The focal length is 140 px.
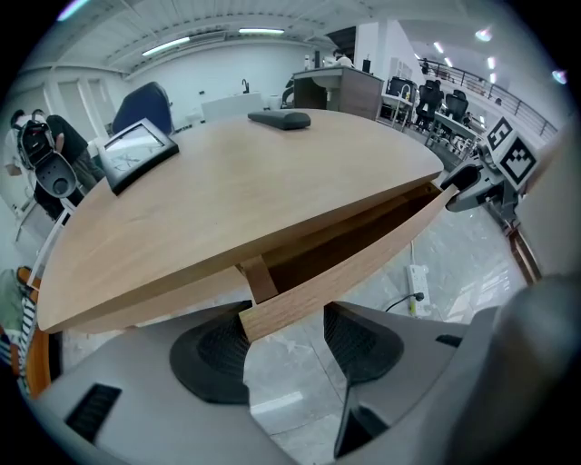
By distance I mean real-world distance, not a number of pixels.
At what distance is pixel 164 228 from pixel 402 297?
2.262ft

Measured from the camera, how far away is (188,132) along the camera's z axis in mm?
260

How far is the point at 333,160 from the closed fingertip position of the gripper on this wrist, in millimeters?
123

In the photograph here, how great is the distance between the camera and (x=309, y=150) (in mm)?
125

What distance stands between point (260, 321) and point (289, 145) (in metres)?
0.160

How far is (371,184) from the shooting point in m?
0.089

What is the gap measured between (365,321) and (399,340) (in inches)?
0.78

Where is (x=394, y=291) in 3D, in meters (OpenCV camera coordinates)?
(0.416, 0.237, 0.443)

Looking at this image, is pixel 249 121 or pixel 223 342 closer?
pixel 223 342

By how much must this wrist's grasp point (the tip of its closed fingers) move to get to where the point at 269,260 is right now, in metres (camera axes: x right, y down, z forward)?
(-0.029, -0.026, 0.024)

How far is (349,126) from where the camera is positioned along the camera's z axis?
0.216m

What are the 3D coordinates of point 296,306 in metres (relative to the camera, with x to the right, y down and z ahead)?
(0.004, 0.049, 0.085)

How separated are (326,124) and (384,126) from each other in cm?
23.9

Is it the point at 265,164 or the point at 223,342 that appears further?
the point at 265,164

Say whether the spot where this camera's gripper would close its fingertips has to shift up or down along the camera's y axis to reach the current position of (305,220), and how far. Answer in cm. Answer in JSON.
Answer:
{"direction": "up", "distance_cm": 6.0}

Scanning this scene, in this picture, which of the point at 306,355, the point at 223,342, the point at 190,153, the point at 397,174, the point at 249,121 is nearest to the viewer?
the point at 223,342

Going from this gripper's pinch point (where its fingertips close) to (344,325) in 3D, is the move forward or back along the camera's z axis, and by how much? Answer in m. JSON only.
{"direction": "back", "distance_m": 0.044}

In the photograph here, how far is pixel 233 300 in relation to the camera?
1.431 feet

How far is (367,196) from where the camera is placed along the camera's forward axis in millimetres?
81

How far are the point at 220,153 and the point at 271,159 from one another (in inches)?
2.69

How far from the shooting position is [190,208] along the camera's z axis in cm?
7.6

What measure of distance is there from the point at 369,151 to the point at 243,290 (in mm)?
517

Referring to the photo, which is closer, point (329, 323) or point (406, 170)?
point (329, 323)

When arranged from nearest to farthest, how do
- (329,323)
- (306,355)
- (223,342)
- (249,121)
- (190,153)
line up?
(223,342)
(329,323)
(190,153)
(249,121)
(306,355)

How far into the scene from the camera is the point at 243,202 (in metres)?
0.077

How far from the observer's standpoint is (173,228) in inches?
2.60

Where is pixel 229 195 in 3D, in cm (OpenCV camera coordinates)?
(-3.9, -2.4, 8.1)
